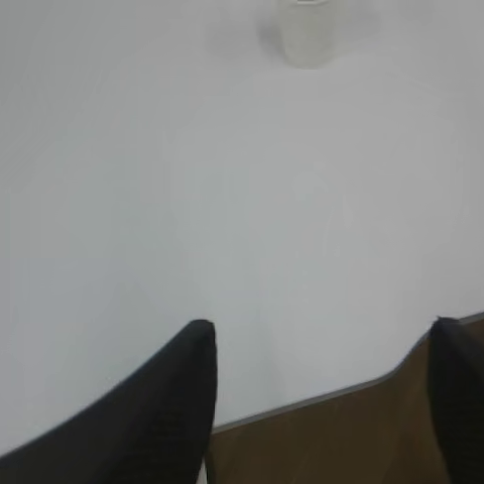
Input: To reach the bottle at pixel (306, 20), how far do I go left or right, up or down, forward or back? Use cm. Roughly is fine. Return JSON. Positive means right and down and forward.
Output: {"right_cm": -1, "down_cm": -8, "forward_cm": 39}
